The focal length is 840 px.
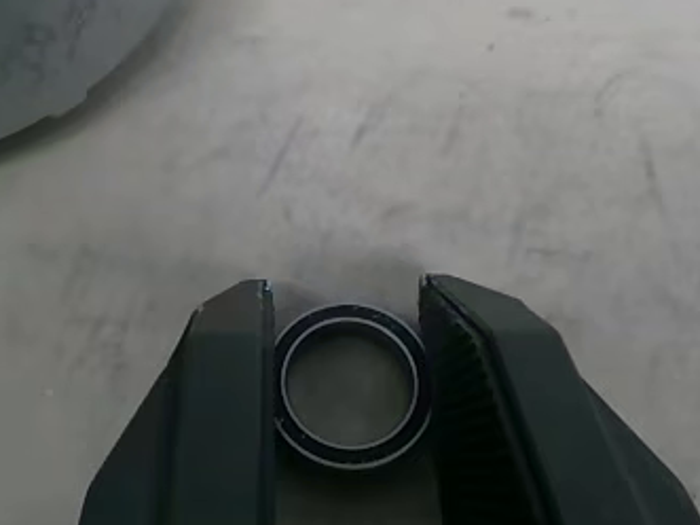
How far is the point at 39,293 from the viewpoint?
0.351 ft

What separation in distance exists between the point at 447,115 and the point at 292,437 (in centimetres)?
5.3

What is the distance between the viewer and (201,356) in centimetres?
7.6

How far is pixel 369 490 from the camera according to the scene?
3.78 inches

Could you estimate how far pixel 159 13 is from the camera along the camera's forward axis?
12.0 centimetres

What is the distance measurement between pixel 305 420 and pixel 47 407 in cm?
3.1

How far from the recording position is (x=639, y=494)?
6.8 cm

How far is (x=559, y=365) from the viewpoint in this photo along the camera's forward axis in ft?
0.26

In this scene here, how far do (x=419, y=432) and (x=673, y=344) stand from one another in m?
0.03

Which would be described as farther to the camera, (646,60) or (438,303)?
(646,60)

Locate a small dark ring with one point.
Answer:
(354,384)

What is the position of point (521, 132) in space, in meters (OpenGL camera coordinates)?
(0.024, 0.018, -0.122)

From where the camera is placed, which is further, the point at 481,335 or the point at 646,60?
the point at 646,60

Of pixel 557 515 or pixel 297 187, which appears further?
pixel 297 187

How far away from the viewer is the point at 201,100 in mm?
122

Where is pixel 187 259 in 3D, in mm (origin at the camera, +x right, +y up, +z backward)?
(-21, 0, -110)

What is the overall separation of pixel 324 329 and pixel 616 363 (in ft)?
0.12

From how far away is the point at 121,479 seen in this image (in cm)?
6.7
